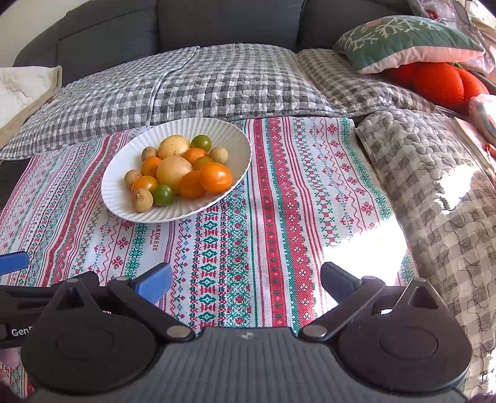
Q: Planning a pinch grasp: is the orange tomato at <216, 178> narrower than the 7.3 cm finger gap?
A: yes
Q: Camera-wise, the orange tomato at <216, 178> or the white ribbed plate at <224, 135>, which is closer? Reply in plain English.
A: The orange tomato, I think.
Q: What's the distance between the orange tomato at <216, 178> and the white ribbed plate at <224, 135>? Answer in cm. Reply in plain English.
A: Around 12.4 cm.
